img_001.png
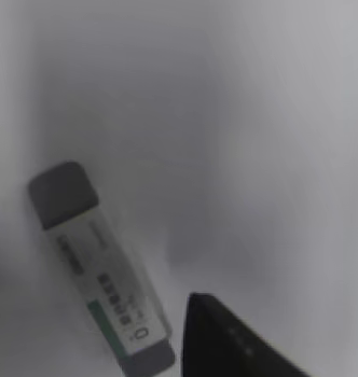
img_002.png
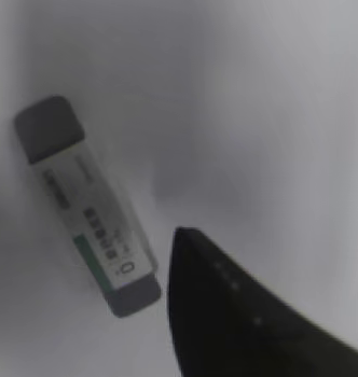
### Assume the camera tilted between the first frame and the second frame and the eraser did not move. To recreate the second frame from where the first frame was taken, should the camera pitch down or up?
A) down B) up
A

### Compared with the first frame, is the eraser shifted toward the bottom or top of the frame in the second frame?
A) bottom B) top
B

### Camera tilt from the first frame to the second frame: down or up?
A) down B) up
A

